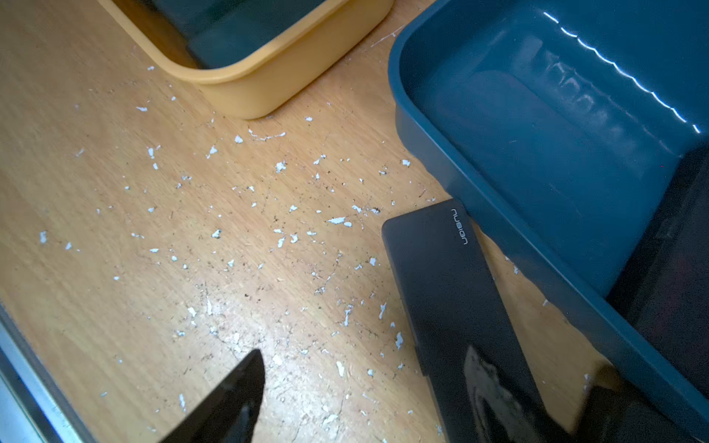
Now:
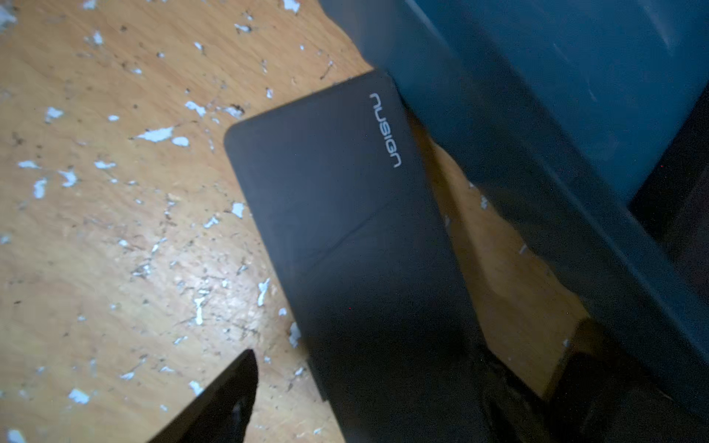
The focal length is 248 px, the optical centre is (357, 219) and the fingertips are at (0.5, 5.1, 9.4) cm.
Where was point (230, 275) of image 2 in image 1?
[365, 298]
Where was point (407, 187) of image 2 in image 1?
[471, 255]
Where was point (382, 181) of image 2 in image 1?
[457, 251]
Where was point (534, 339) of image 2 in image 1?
[561, 369]
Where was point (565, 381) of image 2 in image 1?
[590, 407]
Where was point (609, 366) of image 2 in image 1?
[619, 393]
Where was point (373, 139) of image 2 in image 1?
[453, 230]
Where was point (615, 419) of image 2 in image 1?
[620, 428]
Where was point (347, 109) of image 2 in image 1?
[440, 215]
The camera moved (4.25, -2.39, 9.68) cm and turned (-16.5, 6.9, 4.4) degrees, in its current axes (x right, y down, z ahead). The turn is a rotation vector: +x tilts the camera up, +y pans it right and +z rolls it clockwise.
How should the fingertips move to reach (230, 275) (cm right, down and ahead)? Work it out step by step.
In image 1: (365, 298)
Lens distortion: small
Corrected for the turn = (365, 298) rotated by (16.5, -6.9, -4.4) degrees = (338, 224)
Shift in x = 338 − 230 = 108 px
Pixels from centre = 338 − 357 = -19 px
Depth = (focal length × move right − pixels from centre × move ahead) ÷ shift = (248 × 4.25 − (-19) × 9.68) ÷ 108 = (1054 − (-183.92)) ÷ 108 = 1237.92 ÷ 108 = 11.5 cm
Right of the camera ≈ -5.9 cm
Down from the camera ≈ 2.4 cm
From the fingertips = (right, down, depth) − fingertips = (-5.9, 2.4, 11.5) − (0.5, 5.1, 9.4) = (-6.4, -2.7, 2.1) cm
Is that point where the fingertips would close? no
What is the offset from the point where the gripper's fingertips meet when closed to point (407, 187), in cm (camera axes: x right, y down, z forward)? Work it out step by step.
In image 1: (471, 255)
Lens distortion: small
Corrected for the turn = (471, 255) rotated by (16.5, -6.9, -4.4) degrees = (436, 176)
Shift in x = 436 − 407 = 29 px
Pixels from centre = 436 − 357 = 79 px
Depth = (focal length × move right − pixels from centre × move ahead) ÷ shift = (248 × 4.25 − 79 × 9.68) ÷ 29 = (1054 − 764.72) ÷ 29 = 289.28 ÷ 29 = 10.0 cm
Right of the camera = (x − centre x) × depth ÷ focal length = (407 − 357) × 10.0 ÷ 248 = 2.0 cm
Down from the camera = (y − centre y) × depth ÷ focal length = (187 − 219) × 10.0 ÷ 248 = -1.3 cm
From the fingertips = (right, down, depth) − fingertips = (2.0, -1.3, 10.0) − (0.5, 5.1, 9.4) = (1.5, -6.4, 0.6) cm
Is that point where the fingertips would close? no
